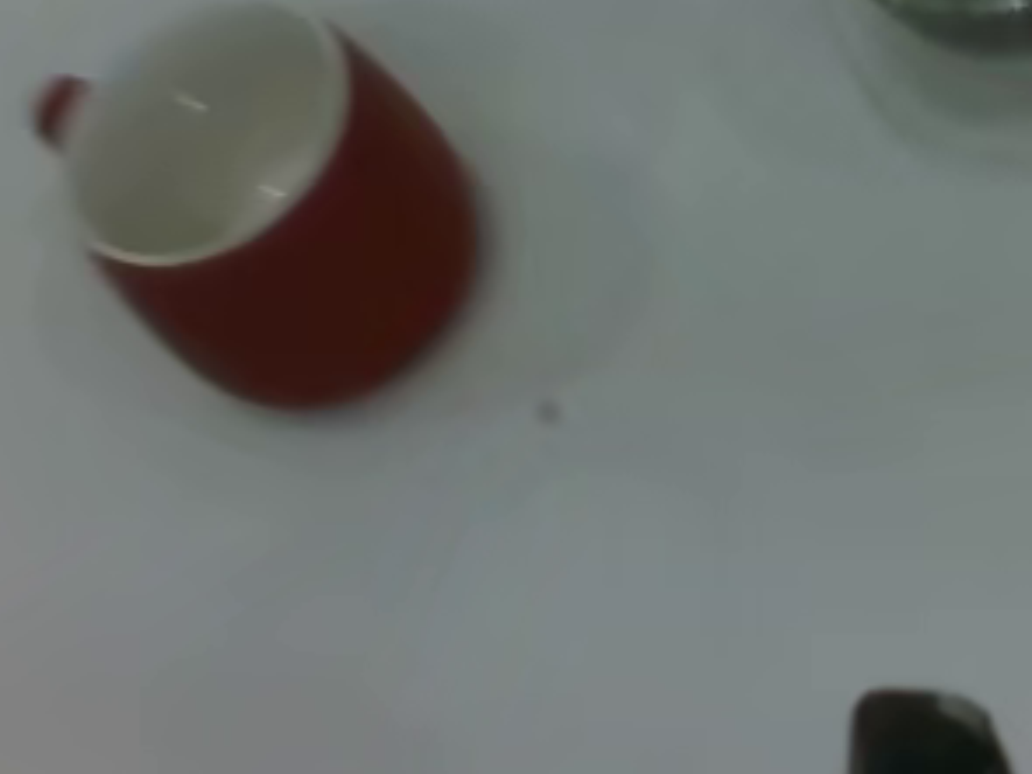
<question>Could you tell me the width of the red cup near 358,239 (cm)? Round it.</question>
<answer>roughly 10cm</answer>
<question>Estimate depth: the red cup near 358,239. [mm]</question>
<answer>roughly 530mm</answer>
